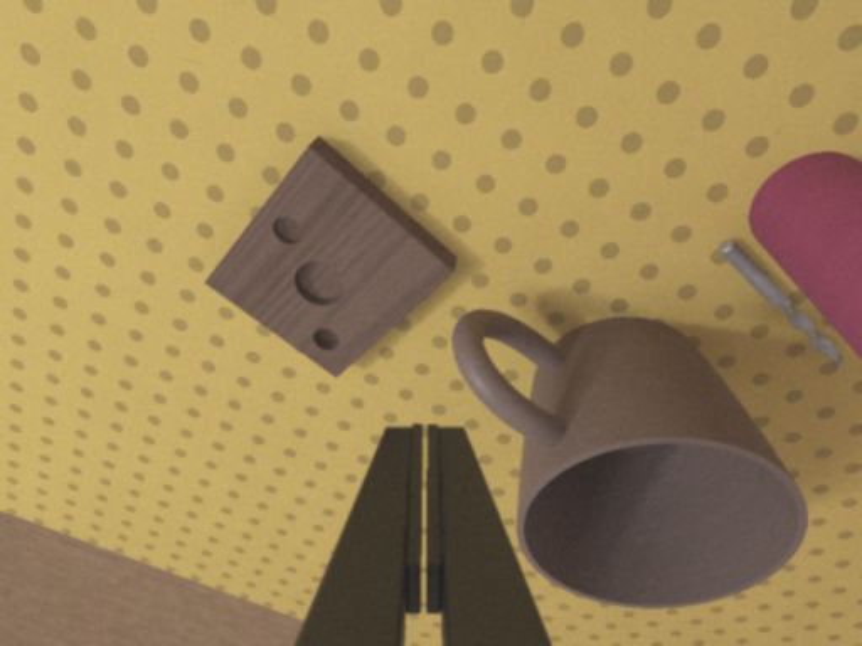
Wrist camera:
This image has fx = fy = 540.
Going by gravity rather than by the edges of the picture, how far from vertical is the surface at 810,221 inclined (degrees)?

0

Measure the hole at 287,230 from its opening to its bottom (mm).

4

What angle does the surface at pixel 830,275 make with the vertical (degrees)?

0

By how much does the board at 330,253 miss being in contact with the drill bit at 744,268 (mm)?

88

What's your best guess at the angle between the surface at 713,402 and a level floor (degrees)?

85

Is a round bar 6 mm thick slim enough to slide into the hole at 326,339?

yep

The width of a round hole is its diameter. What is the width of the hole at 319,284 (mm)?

19

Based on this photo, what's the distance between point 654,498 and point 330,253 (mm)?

157

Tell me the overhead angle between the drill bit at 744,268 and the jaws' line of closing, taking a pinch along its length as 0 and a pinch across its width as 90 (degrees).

39

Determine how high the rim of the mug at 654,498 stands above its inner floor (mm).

63

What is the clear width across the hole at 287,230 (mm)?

10

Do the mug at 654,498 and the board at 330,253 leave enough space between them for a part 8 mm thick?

yep

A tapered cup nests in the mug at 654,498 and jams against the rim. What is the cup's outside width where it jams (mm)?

78

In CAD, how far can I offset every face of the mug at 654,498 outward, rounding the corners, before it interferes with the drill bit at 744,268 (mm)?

27

